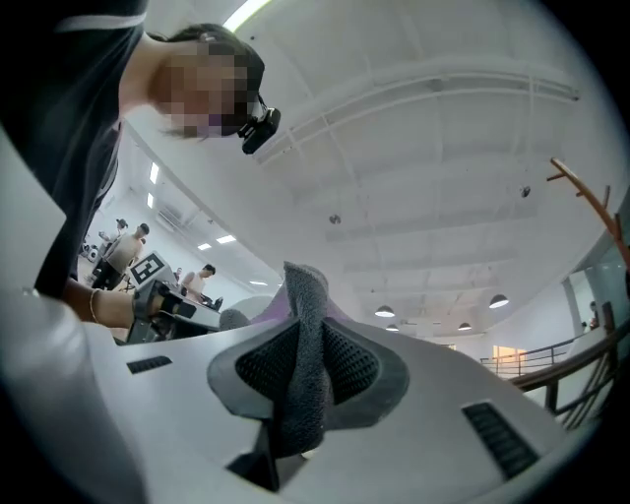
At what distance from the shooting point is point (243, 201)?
7.347ft

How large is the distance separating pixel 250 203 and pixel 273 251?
0.974 meters

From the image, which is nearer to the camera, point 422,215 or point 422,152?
point 422,152

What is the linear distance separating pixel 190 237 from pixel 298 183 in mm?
5955

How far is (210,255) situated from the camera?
6225 mm

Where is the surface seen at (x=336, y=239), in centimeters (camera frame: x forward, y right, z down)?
(409.0, 69.5, -19.0)

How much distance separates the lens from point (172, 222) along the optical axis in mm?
4933

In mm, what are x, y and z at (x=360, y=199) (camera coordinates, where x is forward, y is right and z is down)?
(2838, 997, -949)

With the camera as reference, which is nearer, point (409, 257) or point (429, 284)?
point (409, 257)

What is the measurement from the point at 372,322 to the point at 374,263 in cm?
353.2

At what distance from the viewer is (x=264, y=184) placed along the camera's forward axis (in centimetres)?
253.7

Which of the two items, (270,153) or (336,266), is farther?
(336,266)

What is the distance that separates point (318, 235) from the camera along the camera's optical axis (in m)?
3.946

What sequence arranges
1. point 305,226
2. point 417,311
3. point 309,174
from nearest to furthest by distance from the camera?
point 309,174 → point 305,226 → point 417,311

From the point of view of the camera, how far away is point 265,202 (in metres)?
2.584

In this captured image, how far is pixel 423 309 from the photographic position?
5.450m

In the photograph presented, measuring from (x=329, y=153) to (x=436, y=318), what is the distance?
7465 mm

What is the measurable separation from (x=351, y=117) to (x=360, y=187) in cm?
129.7

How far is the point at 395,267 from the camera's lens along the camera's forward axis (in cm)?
423.6

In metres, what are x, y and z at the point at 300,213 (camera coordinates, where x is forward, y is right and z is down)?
(3.369, -0.238, -0.769)

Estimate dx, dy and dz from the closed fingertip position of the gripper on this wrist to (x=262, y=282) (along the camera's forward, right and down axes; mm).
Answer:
(6576, -2271, 1608)

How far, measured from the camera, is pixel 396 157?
1972 millimetres

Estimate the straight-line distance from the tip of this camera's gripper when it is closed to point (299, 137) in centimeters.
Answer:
243.5

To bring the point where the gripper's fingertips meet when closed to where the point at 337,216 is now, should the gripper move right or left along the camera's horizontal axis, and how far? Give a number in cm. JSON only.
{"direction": "right", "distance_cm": 42.4}

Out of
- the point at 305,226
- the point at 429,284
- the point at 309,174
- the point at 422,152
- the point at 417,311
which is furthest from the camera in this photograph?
the point at 417,311

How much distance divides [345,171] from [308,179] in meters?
0.715

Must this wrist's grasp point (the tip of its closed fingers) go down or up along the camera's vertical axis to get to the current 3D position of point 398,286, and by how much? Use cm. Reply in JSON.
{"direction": "down", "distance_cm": 141.2}
